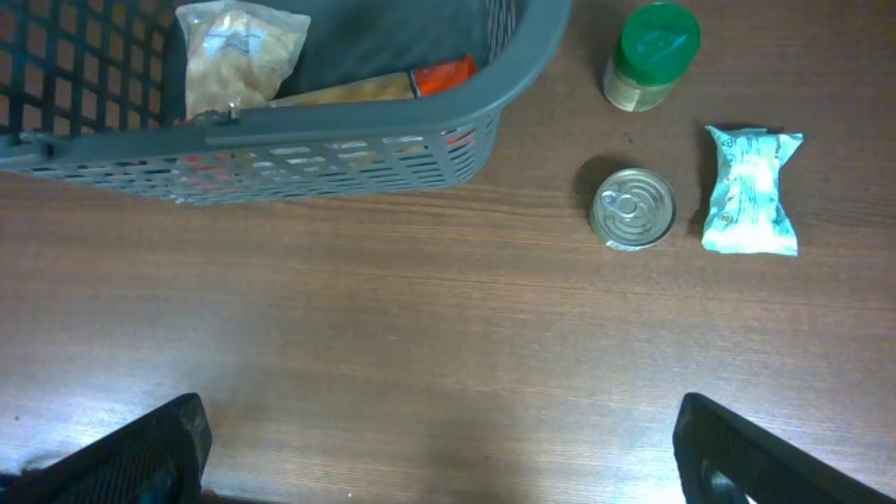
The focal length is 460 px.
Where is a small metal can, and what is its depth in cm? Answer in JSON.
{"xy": [633, 209], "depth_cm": 42.9}
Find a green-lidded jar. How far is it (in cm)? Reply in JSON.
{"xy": [658, 44], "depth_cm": 38.9}
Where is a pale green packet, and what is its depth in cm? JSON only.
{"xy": [748, 228], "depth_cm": 41.5}
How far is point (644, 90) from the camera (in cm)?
41.7
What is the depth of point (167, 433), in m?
0.081
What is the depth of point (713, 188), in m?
0.451
